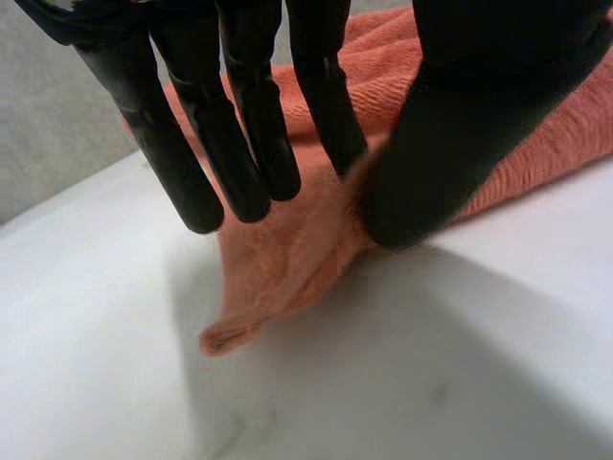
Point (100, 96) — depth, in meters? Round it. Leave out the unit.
0.53
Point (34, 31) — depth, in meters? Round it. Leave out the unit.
0.48
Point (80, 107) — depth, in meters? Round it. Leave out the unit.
0.53
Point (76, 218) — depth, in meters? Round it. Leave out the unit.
0.36
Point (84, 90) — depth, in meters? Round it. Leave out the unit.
0.52
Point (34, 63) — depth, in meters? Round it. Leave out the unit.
0.49
